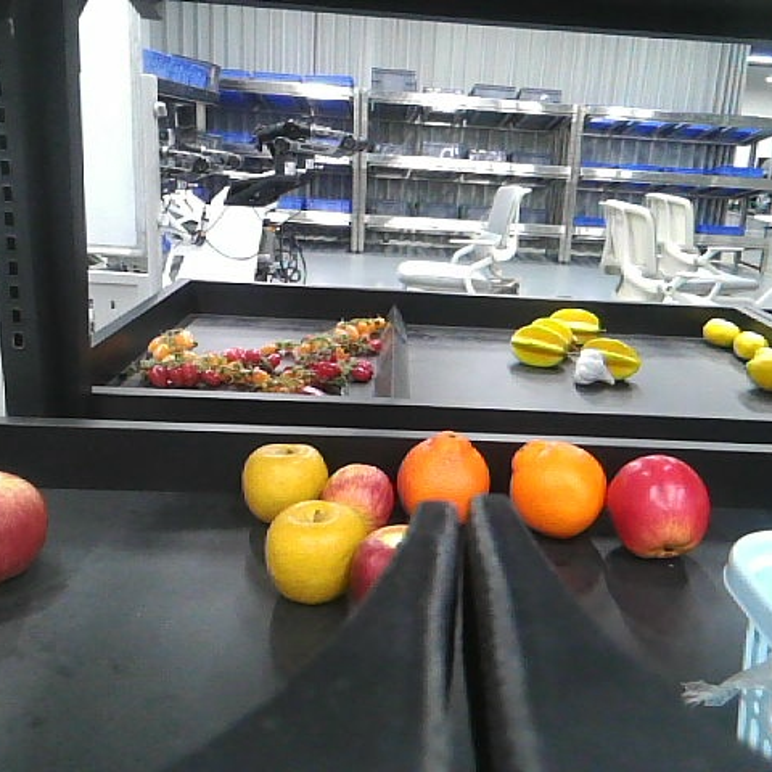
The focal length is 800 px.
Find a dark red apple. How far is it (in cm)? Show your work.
Pixel: (7, 515)
Opposite edges: (7, 473), (7, 578)
Size in pixels = 578 - 473 = 105 px
Real size: about 7.9 cm
Depth = focal length * real size / size in pixels = 800 * 7.9 / 105 = 60.2 cm
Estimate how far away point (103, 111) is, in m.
1.333
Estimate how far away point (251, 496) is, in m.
0.733
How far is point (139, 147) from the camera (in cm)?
135.1
